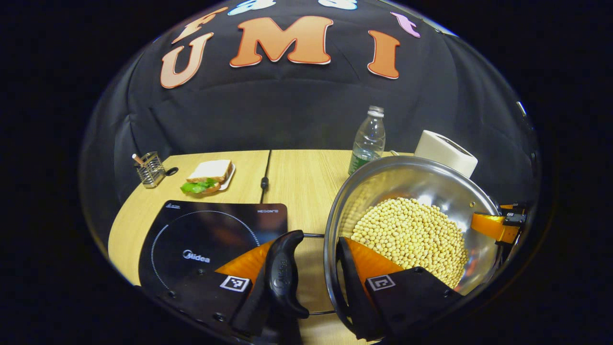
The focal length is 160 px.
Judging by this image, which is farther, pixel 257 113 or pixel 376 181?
pixel 257 113

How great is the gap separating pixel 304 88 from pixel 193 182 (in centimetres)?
47.2

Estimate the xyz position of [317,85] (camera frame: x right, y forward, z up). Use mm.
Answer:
(43, 439, 345)

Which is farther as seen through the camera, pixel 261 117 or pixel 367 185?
pixel 261 117

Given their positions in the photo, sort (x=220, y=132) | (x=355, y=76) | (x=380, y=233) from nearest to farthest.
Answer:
(x=380, y=233)
(x=355, y=76)
(x=220, y=132)

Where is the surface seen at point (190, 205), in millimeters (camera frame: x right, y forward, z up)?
(-223, 231, -69)

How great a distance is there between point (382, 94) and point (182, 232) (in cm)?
70.5

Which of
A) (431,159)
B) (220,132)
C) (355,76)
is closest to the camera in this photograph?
(431,159)

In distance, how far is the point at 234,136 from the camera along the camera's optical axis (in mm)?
546

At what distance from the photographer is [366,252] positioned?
100 millimetres

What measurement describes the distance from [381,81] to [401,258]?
1.942 feet

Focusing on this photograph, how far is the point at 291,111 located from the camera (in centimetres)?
50.1

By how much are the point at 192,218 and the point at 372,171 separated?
0.295 meters

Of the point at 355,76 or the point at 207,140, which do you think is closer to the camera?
the point at 355,76

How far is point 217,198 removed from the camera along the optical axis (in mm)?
318

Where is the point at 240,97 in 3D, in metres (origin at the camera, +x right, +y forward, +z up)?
(-0.230, 0.444, 0.311)

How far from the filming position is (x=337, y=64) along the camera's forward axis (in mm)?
386

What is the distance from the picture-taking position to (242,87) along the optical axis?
0.422 meters

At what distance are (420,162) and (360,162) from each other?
0.432 feet

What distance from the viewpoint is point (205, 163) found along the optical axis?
1.290 feet

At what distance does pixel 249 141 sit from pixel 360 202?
51.9cm

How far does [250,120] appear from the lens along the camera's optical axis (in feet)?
1.662

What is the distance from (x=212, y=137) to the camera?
53.7cm
